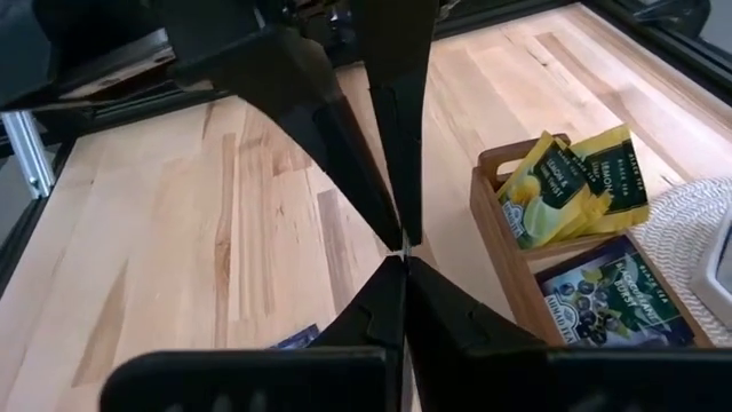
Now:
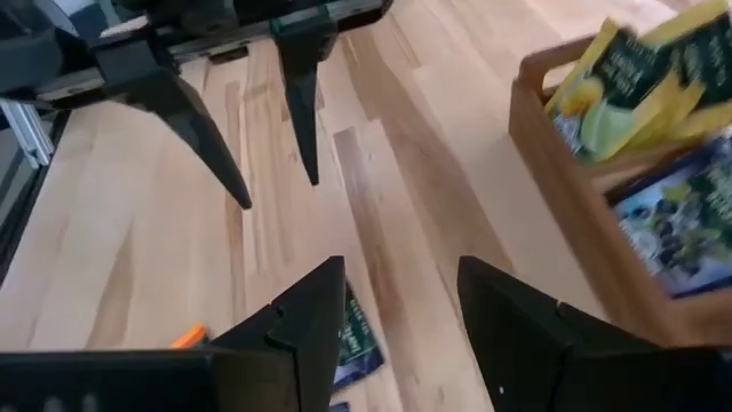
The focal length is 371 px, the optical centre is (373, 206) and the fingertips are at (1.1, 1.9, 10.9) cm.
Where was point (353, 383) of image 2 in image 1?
out of view
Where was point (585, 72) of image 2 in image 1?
[528, 170]
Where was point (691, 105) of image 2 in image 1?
[604, 209]
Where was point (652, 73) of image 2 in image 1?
[574, 182]
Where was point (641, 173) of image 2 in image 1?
[565, 259]
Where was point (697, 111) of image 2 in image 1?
[608, 214]
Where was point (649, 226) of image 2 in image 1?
[571, 301]
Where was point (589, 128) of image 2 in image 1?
[530, 217]
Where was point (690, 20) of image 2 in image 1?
[605, 141]
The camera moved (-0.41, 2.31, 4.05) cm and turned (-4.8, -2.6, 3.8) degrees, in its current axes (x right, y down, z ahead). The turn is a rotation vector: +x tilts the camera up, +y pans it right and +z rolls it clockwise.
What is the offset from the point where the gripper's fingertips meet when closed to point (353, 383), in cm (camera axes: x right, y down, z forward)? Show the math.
Same point in image 1: out of view, so can't triangulate
Estimated depth ≈ 20.9 cm
Right of the camera = (x - centre x) * depth / focal length = (353 - 373) * 20.9 / 371 = -1.1 cm
Down from the camera = (y - centre y) * depth / focal length = (383 - 206) * 20.9 / 371 = 10.0 cm
Offset = (right, down, depth) - fingertips = (-1.1, 10.0, 20.9) - (1.1, 1.9, 10.9) = (-2.2, 8.1, 10.0) cm
Between the fingers? no
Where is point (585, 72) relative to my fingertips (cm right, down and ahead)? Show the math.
Same point in image 1: (528, 170)
Lens distortion: small
Without the rotation = (528, 170) rotated by (4.8, 2.6, -3.8) degrees = (546, 126)
Disparity in y = 126 - 72 = 54 px
Pixels from centre = 126 - 206 = -80 px
Depth = (focal length * move down - pixels from centre * move ahead) / disparity = (371 * 2.31 - (-80) * 4.05) / 54 = (857.01 - (-324)) / 54 = 1181.01 / 54 = 21.9 cm
Right of the camera = (x - centre x) * depth / focal length = (585 - 373) * 21.9 / 371 = 12.5 cm
Down from the camera = (y - centre y) * depth / focal length = (72 - 206) * 21.9 / 371 = -7.9 cm
Offset = (right, down, depth) - fingertips = (12.5, -7.9, 21.9) - (1.1, 1.9, 10.9) = (11.4, -9.8, 11.0) cm
Between the fingers? no
